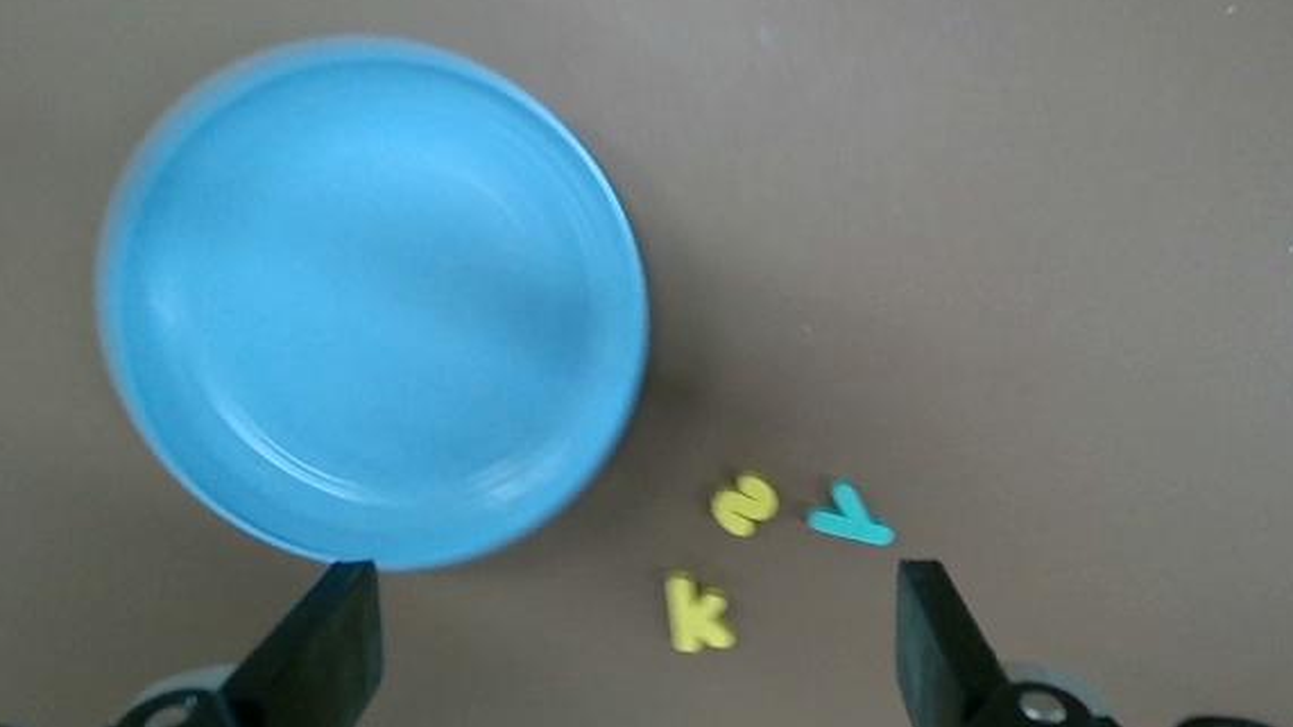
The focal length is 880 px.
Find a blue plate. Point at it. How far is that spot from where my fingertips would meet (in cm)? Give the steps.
Where the fingertips would meet: pixel (640, 579), depth ≈ 16.4 cm
Blue plate: pixel (374, 295), depth ≈ 34.2 cm
Ahead = object depth - fingertip depth = 34.2 - 16.4 = 17.8 cm
Right of the fingertips ≈ -11.5 cm
Down from the fingertips ≈ -4.4 cm
Straight-line distance = sqrt(ahead^2 + right^2 + down^2) = sqrt(17.8^2 + (-11.5)^2 + (-4.4)^2) = 21.6 cm
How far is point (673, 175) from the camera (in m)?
0.347
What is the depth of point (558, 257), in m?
0.342
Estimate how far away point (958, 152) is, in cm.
35.0
